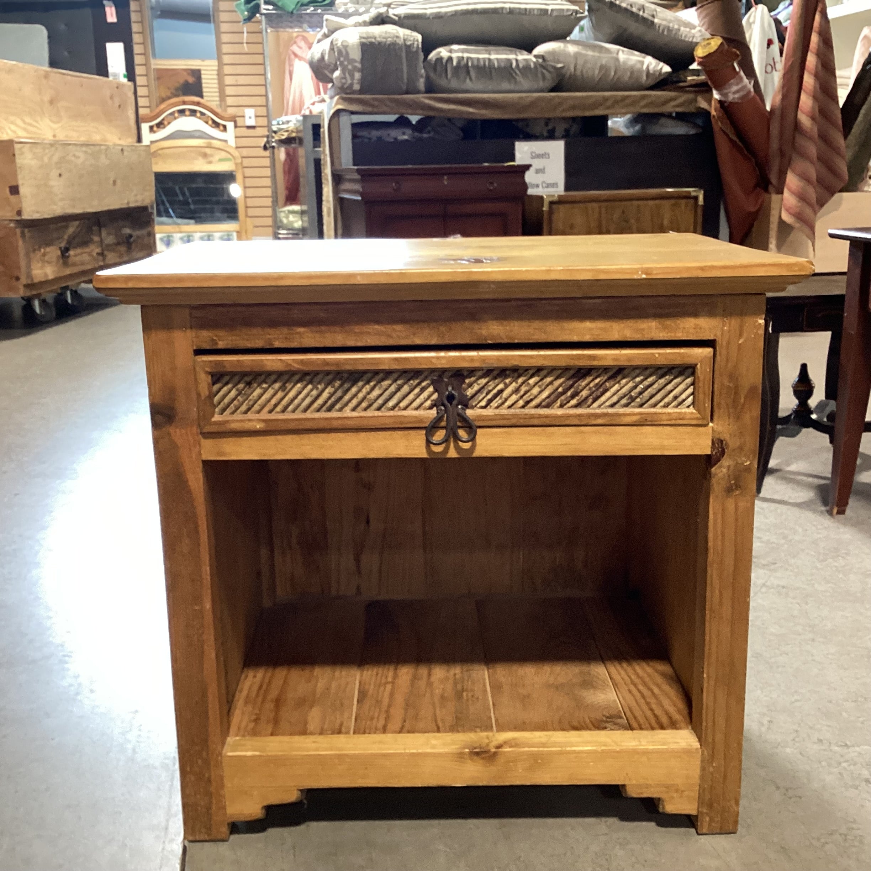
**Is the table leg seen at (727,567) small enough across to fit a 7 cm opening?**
yes

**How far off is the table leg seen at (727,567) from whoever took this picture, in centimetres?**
roughly 140.5 cm

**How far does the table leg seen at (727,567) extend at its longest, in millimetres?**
roughly 519 mm

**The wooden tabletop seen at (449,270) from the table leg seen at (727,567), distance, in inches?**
roughly 15.5 in

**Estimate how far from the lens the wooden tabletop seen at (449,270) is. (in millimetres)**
roughly 1334 mm

